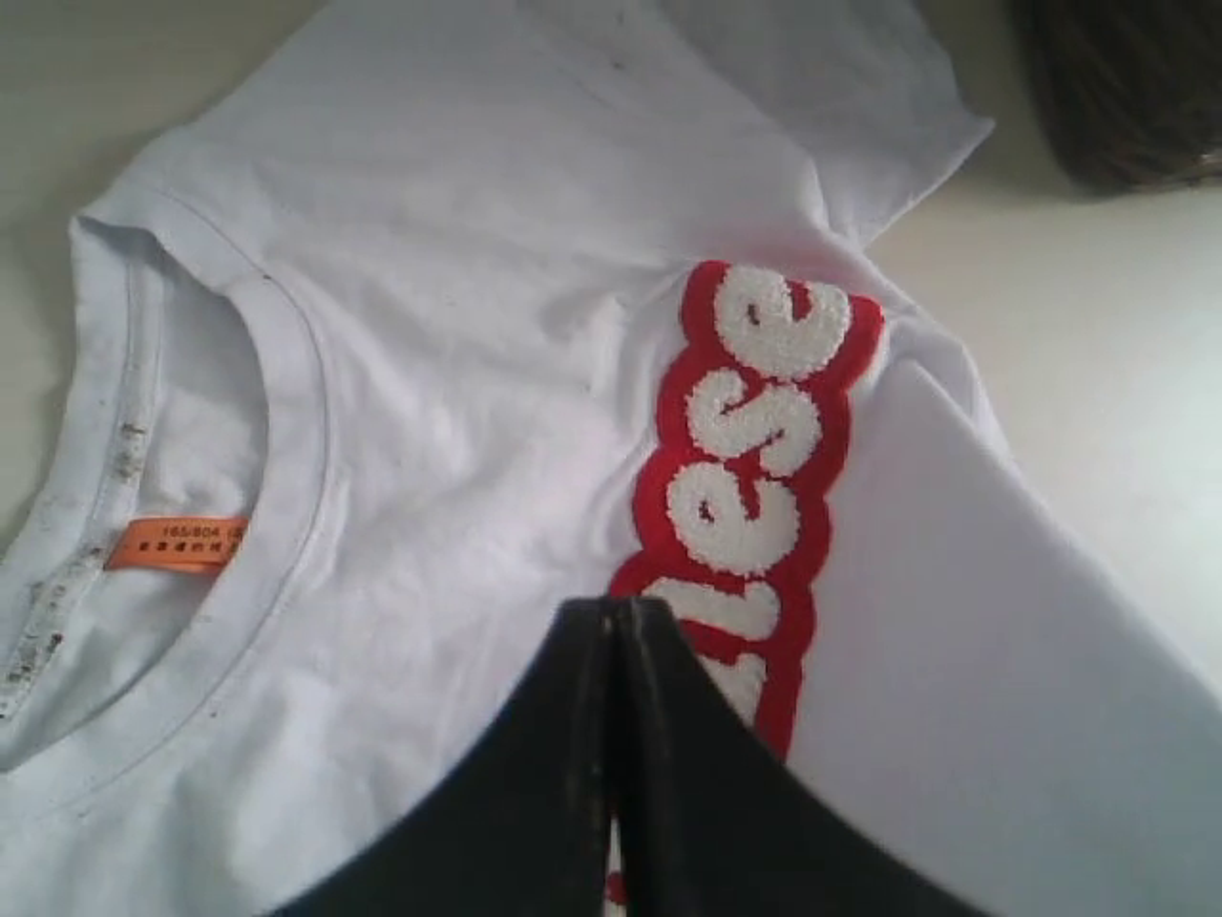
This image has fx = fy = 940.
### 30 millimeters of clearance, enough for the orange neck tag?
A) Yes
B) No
A) Yes

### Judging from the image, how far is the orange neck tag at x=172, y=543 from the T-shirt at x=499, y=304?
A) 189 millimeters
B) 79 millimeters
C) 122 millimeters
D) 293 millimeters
C) 122 millimeters

